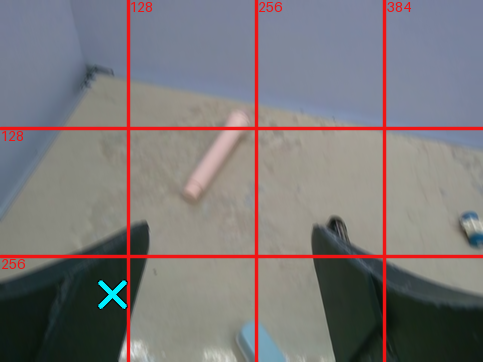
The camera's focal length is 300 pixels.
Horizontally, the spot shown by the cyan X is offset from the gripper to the left.
